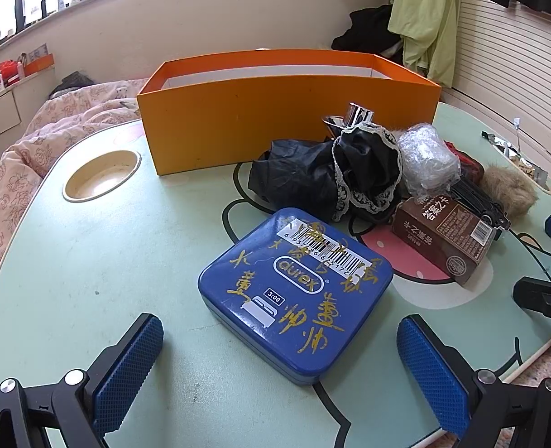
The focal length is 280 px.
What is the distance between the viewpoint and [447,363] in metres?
0.066

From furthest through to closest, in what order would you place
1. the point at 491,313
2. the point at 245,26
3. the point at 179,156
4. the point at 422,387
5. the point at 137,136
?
the point at 245,26, the point at 137,136, the point at 179,156, the point at 491,313, the point at 422,387

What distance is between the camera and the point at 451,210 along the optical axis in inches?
5.49

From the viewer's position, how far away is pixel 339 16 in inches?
45.14

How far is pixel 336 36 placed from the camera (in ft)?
4.019

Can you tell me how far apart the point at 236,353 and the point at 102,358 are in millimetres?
54

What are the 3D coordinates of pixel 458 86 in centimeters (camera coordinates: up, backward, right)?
(58.9, -88.1, 76.4)

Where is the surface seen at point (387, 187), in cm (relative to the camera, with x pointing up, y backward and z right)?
(1.9, -13.5, 5.7)

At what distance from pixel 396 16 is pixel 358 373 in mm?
1282

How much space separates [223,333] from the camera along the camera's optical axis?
0.367ft

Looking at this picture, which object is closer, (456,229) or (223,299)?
(223,299)

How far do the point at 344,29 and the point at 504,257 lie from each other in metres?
1.523

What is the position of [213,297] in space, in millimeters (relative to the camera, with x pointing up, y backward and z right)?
(-28, -103, -24)

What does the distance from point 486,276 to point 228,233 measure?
156 mm

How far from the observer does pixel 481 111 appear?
803mm

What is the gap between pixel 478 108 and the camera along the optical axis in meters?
0.816

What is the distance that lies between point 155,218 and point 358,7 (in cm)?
158.5

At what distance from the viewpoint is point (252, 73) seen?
0.880 ft

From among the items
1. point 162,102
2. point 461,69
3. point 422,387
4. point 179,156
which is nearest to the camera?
point 422,387

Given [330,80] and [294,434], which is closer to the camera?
[294,434]

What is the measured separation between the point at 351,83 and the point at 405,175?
8.3 cm

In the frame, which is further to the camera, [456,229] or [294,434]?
[456,229]

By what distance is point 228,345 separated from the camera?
0.107 meters
